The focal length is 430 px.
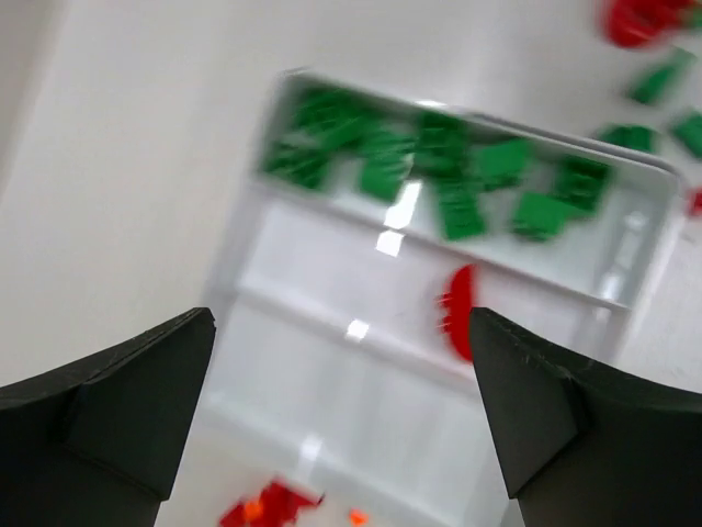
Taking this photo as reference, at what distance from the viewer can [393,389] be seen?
31.2cm

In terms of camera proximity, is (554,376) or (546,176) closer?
(554,376)

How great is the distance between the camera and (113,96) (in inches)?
15.77

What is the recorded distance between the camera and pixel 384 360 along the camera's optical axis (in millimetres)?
315

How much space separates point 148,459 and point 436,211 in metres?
0.239

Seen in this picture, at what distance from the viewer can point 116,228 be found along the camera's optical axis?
389mm

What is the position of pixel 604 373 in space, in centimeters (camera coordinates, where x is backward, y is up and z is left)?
(-8.5, -2.1, -5.0)

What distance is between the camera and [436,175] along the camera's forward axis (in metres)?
0.297

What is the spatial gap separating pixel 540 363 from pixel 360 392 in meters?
0.239

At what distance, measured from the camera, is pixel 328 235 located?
0.330 m

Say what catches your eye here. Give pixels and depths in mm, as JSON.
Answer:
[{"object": "tray", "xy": [329, 275], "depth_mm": 328}, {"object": "red arch", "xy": [459, 313], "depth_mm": 272}]

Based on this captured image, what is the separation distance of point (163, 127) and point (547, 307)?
0.351 m

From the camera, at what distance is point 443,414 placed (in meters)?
0.303

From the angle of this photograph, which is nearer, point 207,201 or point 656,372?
point 656,372

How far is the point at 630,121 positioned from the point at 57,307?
49.8cm

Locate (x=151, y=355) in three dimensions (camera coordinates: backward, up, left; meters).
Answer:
(-0.107, -0.021, 0.051)

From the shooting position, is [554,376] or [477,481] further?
[477,481]

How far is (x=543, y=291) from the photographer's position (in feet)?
0.951
